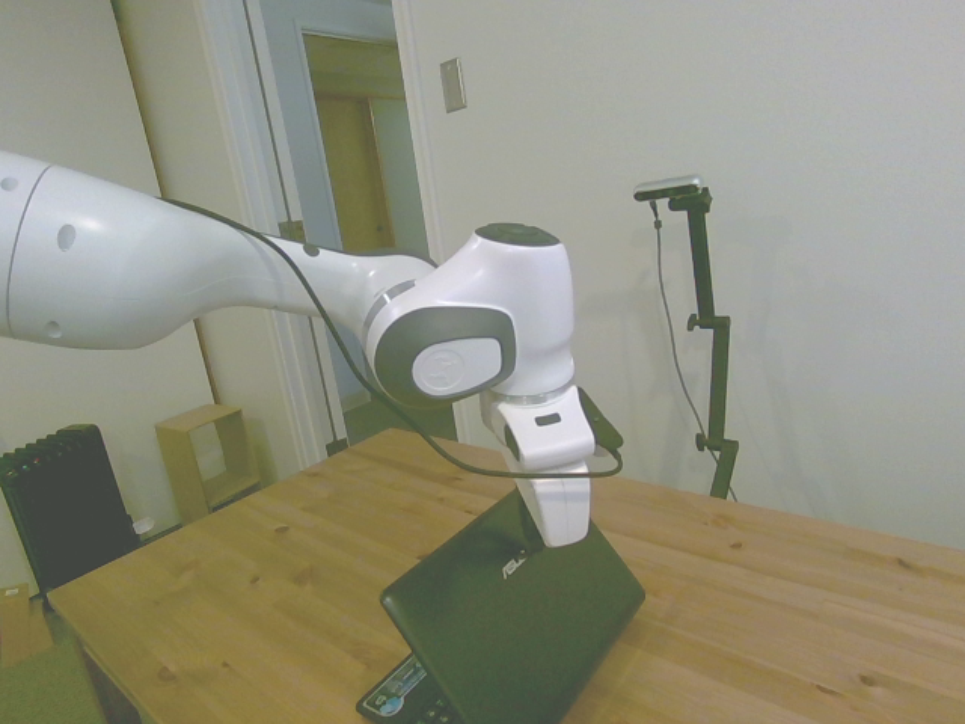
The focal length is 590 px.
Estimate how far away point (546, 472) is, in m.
0.484
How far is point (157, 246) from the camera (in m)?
0.361
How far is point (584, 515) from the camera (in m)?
0.493
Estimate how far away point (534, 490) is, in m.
0.482
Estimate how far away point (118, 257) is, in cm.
34.3
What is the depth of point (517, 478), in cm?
56.8
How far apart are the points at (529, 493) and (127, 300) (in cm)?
34.6
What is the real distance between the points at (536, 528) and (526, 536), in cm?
1.8
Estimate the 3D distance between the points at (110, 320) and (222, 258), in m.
0.099
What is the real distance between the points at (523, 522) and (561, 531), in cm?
12.8
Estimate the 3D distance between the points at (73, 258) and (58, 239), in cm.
1.2
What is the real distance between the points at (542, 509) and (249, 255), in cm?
30.8
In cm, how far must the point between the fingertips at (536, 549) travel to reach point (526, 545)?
1.9
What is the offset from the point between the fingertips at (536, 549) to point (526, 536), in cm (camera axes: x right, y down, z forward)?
-1.1, -2.1, -2.2
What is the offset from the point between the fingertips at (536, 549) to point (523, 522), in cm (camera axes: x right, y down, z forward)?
-1.4, -3.5, -2.0
